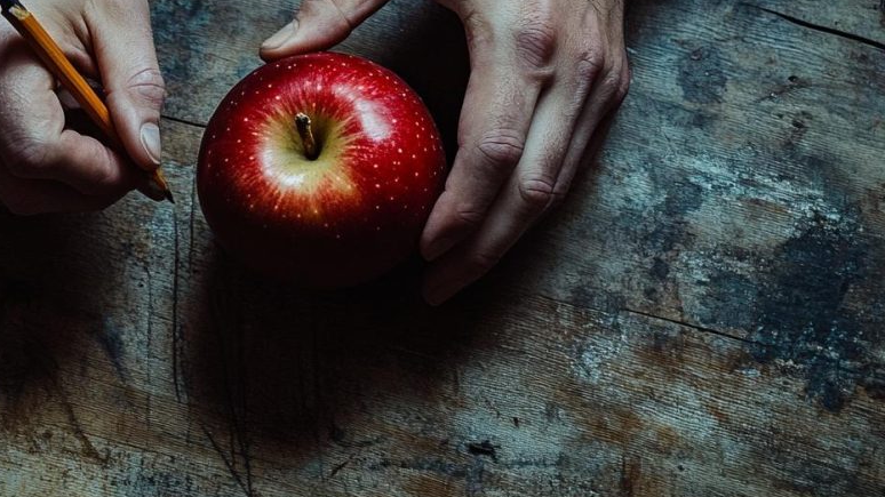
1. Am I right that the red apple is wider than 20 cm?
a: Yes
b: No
b: No
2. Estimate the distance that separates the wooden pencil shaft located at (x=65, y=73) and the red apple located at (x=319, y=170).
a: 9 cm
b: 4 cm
a: 9 cm
